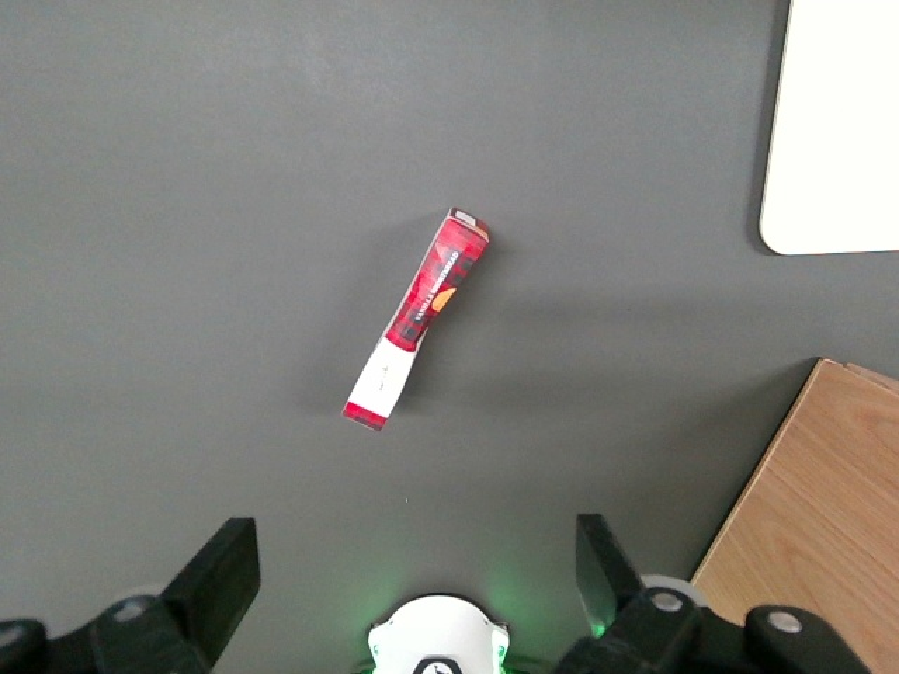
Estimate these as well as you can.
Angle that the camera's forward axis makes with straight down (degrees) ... 18 deg
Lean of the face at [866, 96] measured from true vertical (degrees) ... 90 deg
